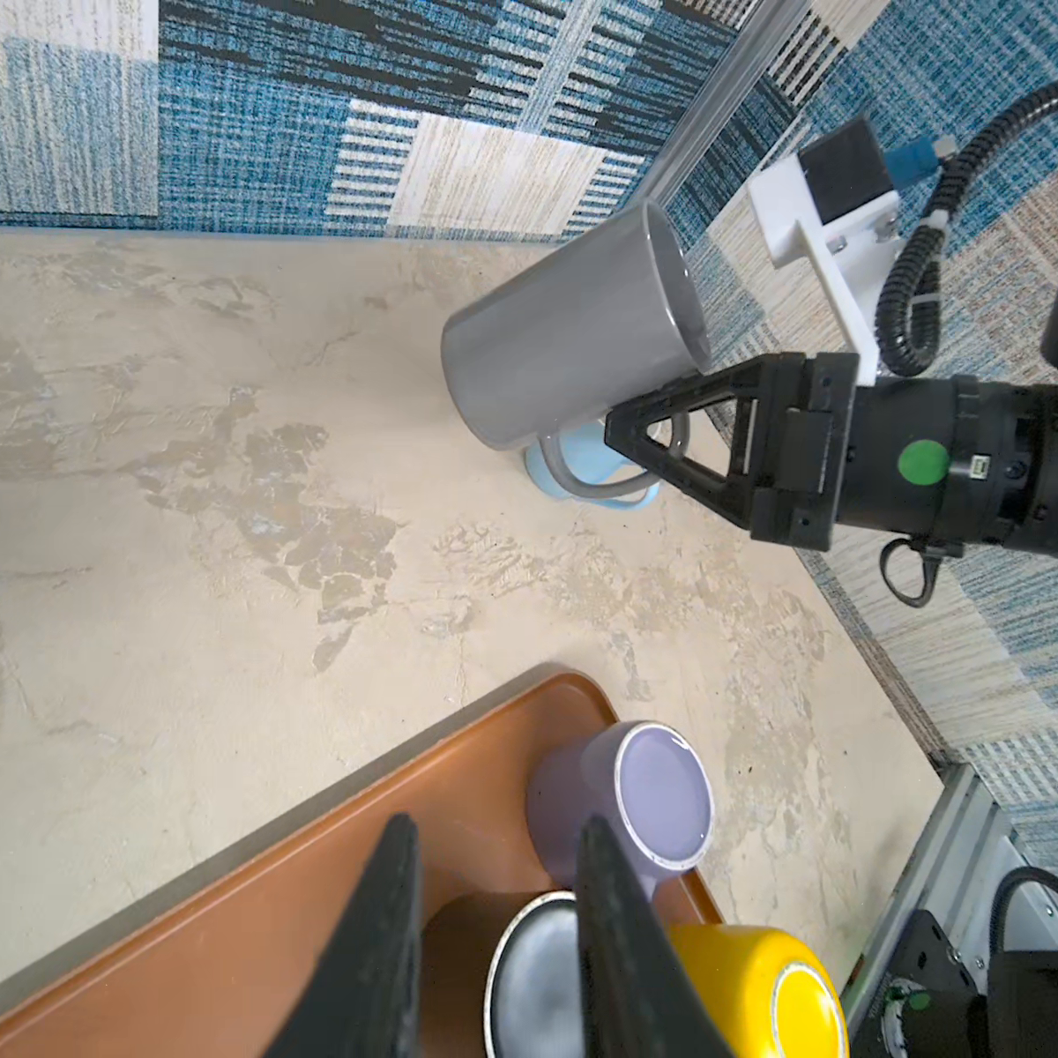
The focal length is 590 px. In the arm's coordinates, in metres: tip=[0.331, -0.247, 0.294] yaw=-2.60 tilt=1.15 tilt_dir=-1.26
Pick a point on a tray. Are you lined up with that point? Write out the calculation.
Tray: pixel (197, 986)
Where the gripper would land if lowered vertically: (256, 937)
Gap right in the image ~ -0.022 m
Gap up in the image ~ -0.017 m
Image right, in the arm's axes = (cos(yaw), sin(yaw)) = (cos(-2.60), sin(-2.60)) = (-0.857, -0.516)
Image up, in the arm's axes = (-sin(yaw), cos(yaw)) = (0.516, -0.857)
Move = gap right * image right + gap up * image up = -0.022 * (-0.857, -0.516) + (-0.017) * (0.516, -0.857) = (0.010, 0.026) m
New position = tip + move = (0.331, -0.247) + (0.010, 0.026) = (0.341, -0.221) m
Length of the move = sqrt(0.010**2 + 0.026**2) = 0.028 m
Lined up (within 0.02 m)? 0.028 >= 0.02, so no
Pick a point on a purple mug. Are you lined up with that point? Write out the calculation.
Purple mug: pixel (626, 777)
Where the gripper would land if lowered vertically: (256, 937)
Gap right in the image ~ 0.167 m
Gap up in the image ~ 0.069 m
Image right, in the arm's axes = (cos(yaw), sin(yaw)) = (cos(-2.60), sin(-2.60)) = (-0.857, -0.516)
Image up, in the arm's axes = (-sin(yaw), cos(yaw)) = (0.516, -0.857)
Move = gap right * image right + gap up * image up = 0.167 * (-0.857, -0.516) + 0.069 * (0.516, -0.857) = (-0.108, -0.145) m
New position = tip + move = (0.331, -0.247) + (-0.108, -0.145) = (0.223, -0.392) m
Length of the move = sqrt((-0.108)**2 + (-0.145)**2) = 0.181 m
Lined up (within 0.02 m)? 0.181 >= 0.02, so no
